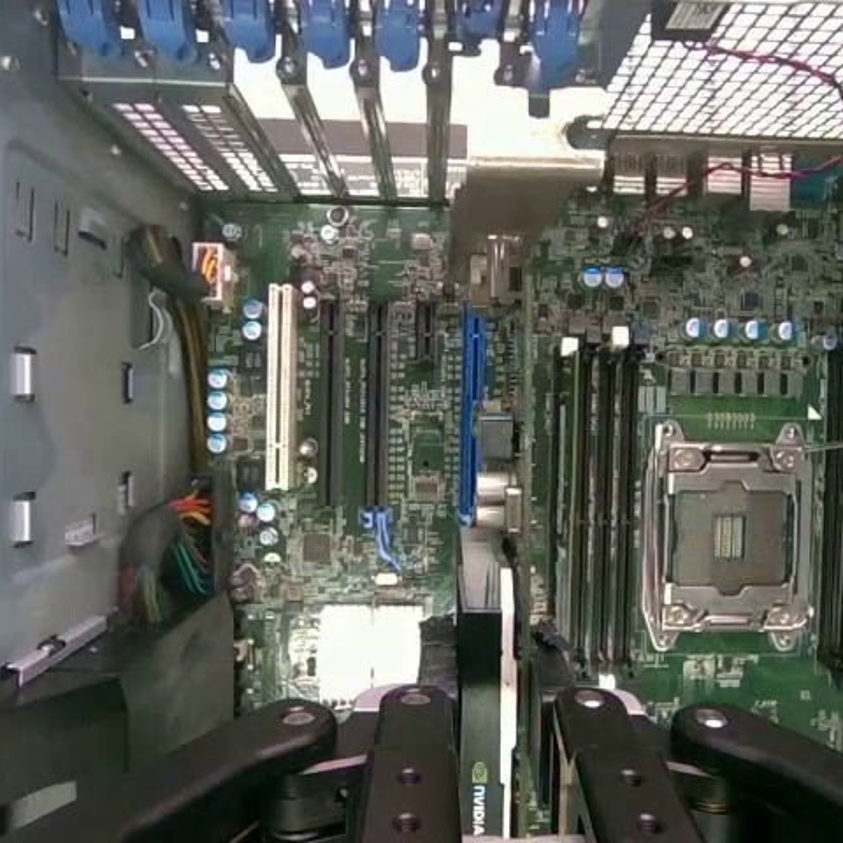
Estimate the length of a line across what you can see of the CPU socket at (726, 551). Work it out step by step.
Real span ≈ 8.4 cm
Edges: (725, 630), (728, 442)
Apparent span = sqrt((728 - 725)^2 + (630 - 442)^2) = 188 px
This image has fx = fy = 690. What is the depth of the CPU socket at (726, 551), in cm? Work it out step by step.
Distance = focal length * real span / apparent span = 690 * 8.4 / 188 = 30.8 cm
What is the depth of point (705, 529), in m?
0.305
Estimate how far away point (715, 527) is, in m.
0.305
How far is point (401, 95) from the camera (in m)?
0.202
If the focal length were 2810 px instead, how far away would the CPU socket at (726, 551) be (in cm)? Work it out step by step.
Distance = focal length * real span / apparent span = 2810 * 8.4 / 188 = 125.6 cm
